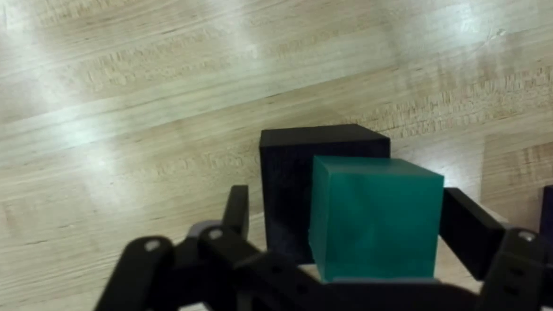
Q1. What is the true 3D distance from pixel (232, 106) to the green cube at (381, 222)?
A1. 13.9 cm

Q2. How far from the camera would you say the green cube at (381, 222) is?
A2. 13.3 cm

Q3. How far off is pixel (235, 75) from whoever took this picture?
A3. 23.2 cm

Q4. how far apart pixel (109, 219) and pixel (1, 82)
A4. 11.5 cm

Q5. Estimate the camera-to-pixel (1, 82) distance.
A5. 23.4 cm

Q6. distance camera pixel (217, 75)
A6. 23.3 cm

